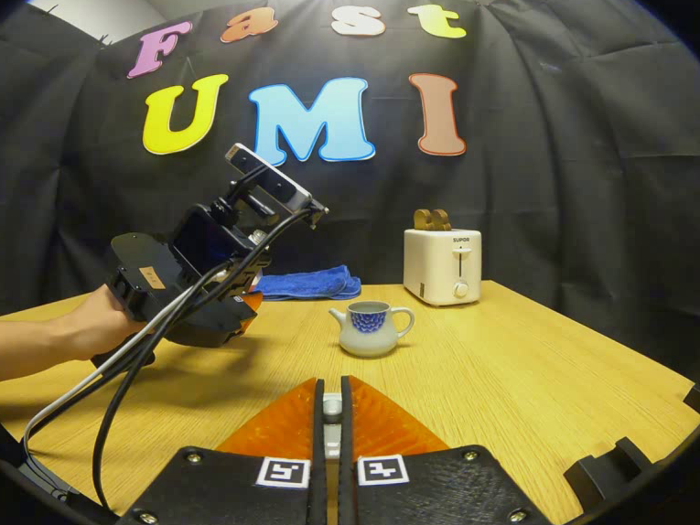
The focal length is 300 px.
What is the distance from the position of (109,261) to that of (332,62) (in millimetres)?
995

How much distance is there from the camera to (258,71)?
2.297 ft

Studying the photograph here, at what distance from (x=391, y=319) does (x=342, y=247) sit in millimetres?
426

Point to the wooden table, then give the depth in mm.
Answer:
(521,391), 238 mm

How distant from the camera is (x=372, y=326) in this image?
1.191ft

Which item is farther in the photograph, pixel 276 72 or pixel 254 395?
pixel 276 72

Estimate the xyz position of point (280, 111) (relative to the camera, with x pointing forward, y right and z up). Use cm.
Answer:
(71.6, -19.2, 49.1)

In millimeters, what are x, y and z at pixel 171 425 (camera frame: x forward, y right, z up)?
(187, -155, -169)

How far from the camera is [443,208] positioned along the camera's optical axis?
30.57 inches

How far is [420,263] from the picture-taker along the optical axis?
1.992ft

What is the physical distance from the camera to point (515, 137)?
70.8 cm

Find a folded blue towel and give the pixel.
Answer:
(305, 282)

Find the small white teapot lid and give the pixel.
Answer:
(331, 407)

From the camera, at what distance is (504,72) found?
0.68 metres

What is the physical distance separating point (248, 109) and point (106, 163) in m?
0.52

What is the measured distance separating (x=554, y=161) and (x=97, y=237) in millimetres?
1404

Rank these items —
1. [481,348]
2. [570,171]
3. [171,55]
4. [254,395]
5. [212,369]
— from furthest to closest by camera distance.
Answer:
[171,55]
[570,171]
[481,348]
[212,369]
[254,395]

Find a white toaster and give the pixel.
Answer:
(443, 263)

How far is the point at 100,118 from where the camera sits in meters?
0.61

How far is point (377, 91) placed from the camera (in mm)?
722

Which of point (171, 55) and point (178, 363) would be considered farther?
point (171, 55)
